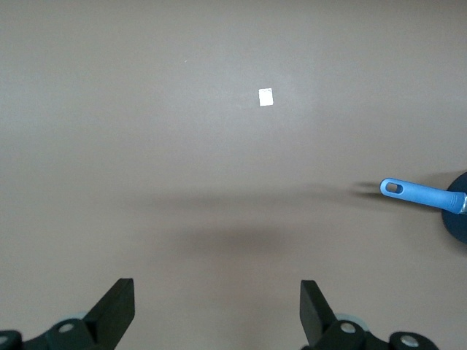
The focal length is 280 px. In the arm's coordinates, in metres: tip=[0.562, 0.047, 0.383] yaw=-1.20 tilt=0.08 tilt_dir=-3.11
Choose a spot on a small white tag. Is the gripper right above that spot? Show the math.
Small white tag: pixel (265, 92)
Spot straight below the gripper: (236, 176)
Offset right in the image ≈ 0.058 m
Offset up in the image ≈ 0.158 m
Image right, in the arm's axes = (cos(yaw), sin(yaw)) = (cos(-1.20), sin(-1.20)) = (0.362, -0.932)
Image up, in the arm's axes = (-sin(yaw), cos(yaw)) = (0.932, 0.362)
Move = offset right × image right + offset up × image up = 0.058 × (0.362, -0.932) + 0.158 × (0.932, 0.362) = (0.168, 0.003) m
Target = tip + move = (0.562, 0.047) + (0.168, 0.003) = (0.730, 0.050) m
Length of the move = √(0.168² + 0.003²) = 0.168 m
Lined up (within 0.02 m)? 0.168 ≥ 0.02, so no
